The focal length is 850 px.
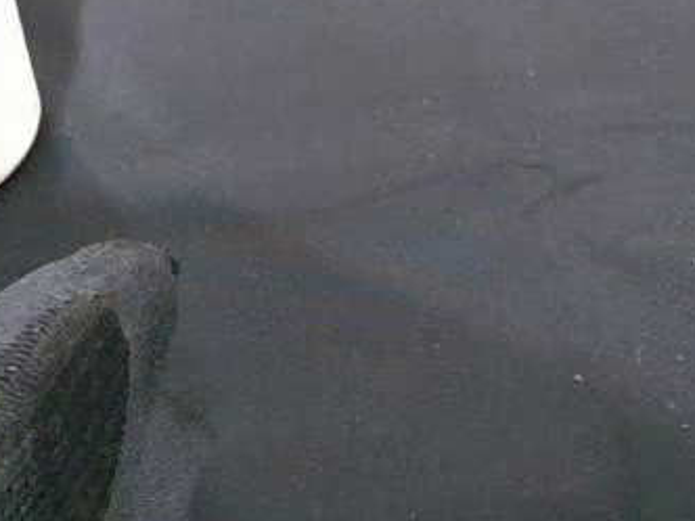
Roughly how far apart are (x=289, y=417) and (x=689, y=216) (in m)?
0.104

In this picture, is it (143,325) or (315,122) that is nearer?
(143,325)

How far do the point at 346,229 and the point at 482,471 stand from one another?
0.062 metres

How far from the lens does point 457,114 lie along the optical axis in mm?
218

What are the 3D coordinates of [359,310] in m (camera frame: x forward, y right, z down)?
(0.177, 0.002, 0.010)

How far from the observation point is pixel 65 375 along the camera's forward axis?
0.075 metres

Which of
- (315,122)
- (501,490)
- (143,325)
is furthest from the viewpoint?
(315,122)

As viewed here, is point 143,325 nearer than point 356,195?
Yes

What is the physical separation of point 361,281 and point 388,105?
0.060 m

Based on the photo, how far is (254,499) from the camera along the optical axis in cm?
15.3

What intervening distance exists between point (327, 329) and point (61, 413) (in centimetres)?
10.1

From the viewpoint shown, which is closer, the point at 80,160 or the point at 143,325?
the point at 143,325

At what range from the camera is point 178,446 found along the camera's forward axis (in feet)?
0.517

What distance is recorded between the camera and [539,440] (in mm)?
159

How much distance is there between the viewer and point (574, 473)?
15.5 cm

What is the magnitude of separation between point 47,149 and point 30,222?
0.082 feet

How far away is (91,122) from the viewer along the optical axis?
215mm

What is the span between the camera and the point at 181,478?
0.154 meters

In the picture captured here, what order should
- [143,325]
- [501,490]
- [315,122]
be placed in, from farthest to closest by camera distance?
[315,122] → [501,490] → [143,325]

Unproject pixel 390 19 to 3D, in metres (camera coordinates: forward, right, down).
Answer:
(0.246, 0.013, -0.072)

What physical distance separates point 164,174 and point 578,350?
103 millimetres

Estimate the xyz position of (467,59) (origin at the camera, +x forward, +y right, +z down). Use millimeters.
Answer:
(233, 34, -57)

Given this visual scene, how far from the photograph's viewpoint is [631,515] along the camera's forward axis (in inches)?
5.89
